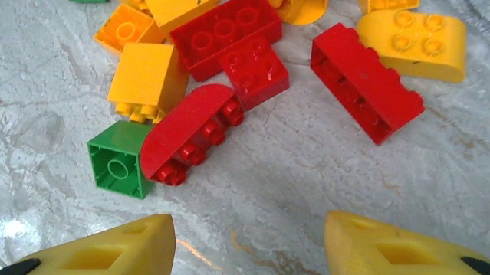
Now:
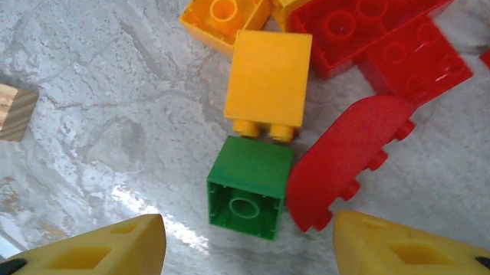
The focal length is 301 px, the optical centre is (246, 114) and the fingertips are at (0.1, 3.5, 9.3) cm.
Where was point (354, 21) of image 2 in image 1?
[211, 38]
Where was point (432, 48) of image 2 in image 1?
[260, 55]
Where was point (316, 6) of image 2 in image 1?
[186, 28]
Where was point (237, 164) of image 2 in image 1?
[114, 134]
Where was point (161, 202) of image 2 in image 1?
[68, 176]
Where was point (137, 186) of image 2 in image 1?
[52, 164]
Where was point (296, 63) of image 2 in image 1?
[160, 63]
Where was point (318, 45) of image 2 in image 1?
[183, 54]
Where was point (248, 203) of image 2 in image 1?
[119, 164]
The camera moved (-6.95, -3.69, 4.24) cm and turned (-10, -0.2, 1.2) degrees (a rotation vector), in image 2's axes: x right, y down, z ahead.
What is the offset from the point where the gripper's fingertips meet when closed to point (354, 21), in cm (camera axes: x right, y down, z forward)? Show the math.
In image 1: (211, 38)
Lens distortion: small
Corrected for the turn = (211, 38) rotated by (10, 0.2, -1.2) degrees = (208, -20)
Parallax in x = 208 − 354 = -146 px
Pixels from centre = 208 − 246 = -38 px
Depth = (focal length × move right − pixels from centre × move ahead) / parallax = (301 × (-6.95) − (-38) × 4.24) / (-146) = (-2091.95 − (-161.12)) / (-146) = -1930.83 / (-146) = 13.2 cm
Right of the camera = (x − centre x) × depth / focal length = (354 − 246) × 13.2 / 301 = 4.7 cm
Down from the camera = (y − centre y) × depth / focal length = (21 − 114) × 13.2 / 301 = -4.1 cm
Offset = (right, down, depth) − fingertips = (4.7, -4.1, 13.2) − (0.1, 3.5, 9.3) = (4.6, -7.6, 3.9) cm
If I closed now, would that point be between the fingertips? no
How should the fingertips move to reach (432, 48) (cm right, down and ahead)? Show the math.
In image 1: (260, 55)
Lens distortion: small
Corrected for the turn = (260, 55) rotated by (10, 0.2, -1.2) degrees = (260, -2)
Parallax in x = 260 − 432 = -172 px
Pixels from centre = 260 − 246 = 14 px
Depth = (focal length × move right − pixels from centre × move ahead) / parallax = (301 × (-6.95) − 14 × 4.24) / (-172) = (-2091.95 − 59.36) / (-172) = -2151.31 / (-172) = 12.5 cm
Right of the camera ≈ 7.9 cm
Down from the camera ≈ -2.8 cm
Offset = (right, down, depth) − fingertips = (7.9, -2.8, 12.5) − (0.1, 3.5, 9.3) = (7.8, -6.3, 3.2) cm
If I closed now, would that point be between the fingertips? no
